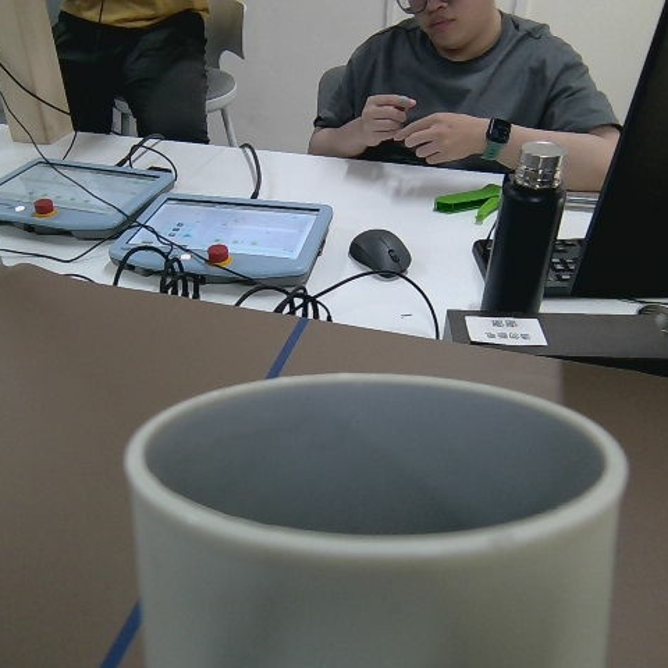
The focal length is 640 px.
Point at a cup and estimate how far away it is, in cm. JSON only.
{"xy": [345, 521], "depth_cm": 15.5}
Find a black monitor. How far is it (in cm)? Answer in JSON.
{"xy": [667, 235], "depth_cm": 57.9}
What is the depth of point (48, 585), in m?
0.421
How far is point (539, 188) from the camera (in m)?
0.700
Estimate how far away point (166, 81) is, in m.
1.557
